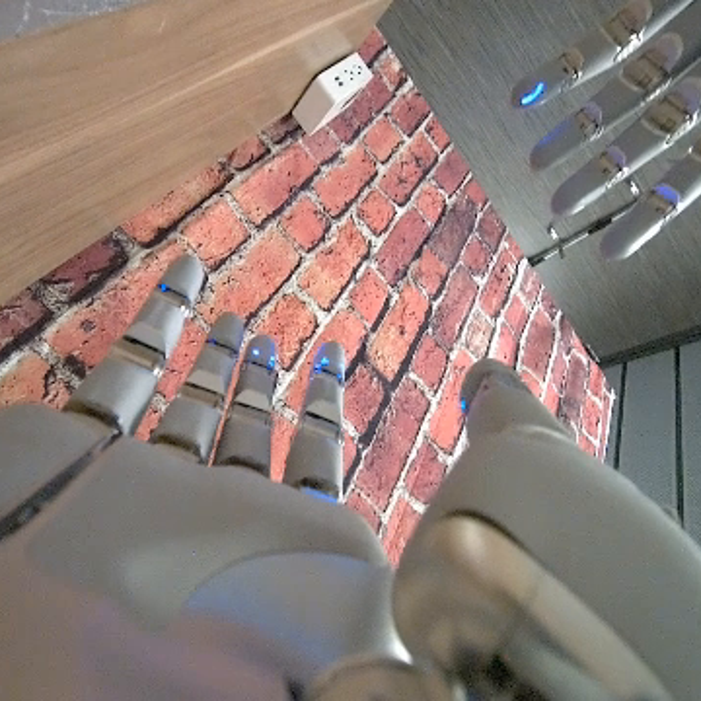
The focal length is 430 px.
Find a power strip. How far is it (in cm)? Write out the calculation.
Pixel: (335, 88)
Opposite edges: (297, 124), (361, 61)
Size in pixels = sqrt((361 - 297)^2 + (124 - 61)^2) = 90 px
Real size ≈ 14.0 cm
Depth = focal length * real size / size in pixels = 430 * 14.0 / 90 = 66.9 cm
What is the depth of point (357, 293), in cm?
62.0
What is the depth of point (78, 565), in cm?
5.3
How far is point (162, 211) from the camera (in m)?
0.49
